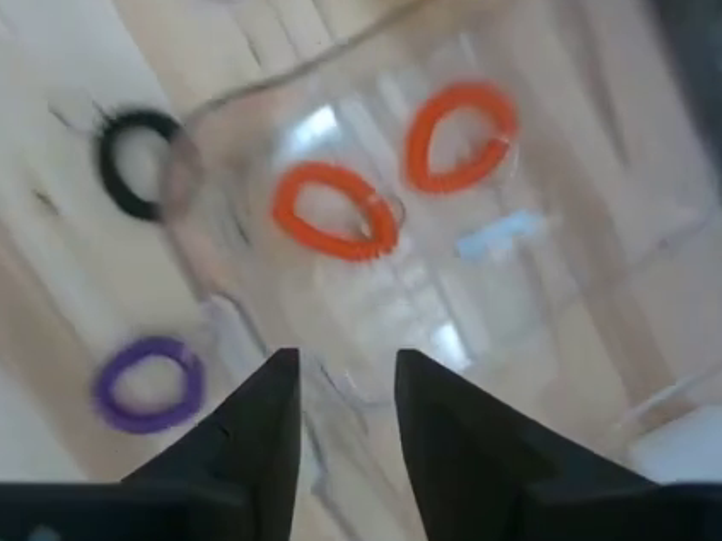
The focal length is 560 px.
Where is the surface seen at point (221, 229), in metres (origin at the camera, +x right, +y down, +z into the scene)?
(-0.066, -0.019, 0.255)

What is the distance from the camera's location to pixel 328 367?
0.276 meters

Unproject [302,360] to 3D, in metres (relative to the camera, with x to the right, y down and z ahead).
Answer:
(-0.029, 0.045, 0.273)

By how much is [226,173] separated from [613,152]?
191mm

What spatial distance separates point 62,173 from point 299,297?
12.4 cm

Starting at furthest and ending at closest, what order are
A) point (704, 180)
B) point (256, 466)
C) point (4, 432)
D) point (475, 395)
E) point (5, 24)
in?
point (704, 180)
point (4, 432)
point (5, 24)
point (475, 395)
point (256, 466)

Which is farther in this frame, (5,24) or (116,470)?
(116,470)

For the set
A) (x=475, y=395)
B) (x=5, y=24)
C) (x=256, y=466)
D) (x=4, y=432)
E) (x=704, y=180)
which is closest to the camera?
(x=256, y=466)

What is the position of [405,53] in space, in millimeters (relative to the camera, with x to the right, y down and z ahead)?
(20, -101, 263)

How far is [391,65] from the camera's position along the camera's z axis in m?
0.262

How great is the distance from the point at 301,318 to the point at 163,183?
91 mm

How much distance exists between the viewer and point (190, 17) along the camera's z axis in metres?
0.241

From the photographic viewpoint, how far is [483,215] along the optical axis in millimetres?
281

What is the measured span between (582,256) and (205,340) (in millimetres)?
194

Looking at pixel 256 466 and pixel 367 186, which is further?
pixel 367 186

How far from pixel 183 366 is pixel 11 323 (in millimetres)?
83

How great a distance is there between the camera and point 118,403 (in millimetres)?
256

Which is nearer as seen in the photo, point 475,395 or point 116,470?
point 475,395

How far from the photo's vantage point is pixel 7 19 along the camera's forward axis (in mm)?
226

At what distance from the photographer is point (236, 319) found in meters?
0.263

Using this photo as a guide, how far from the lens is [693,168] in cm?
30.0

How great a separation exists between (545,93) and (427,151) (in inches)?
2.56

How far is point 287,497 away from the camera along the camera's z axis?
0.082 metres
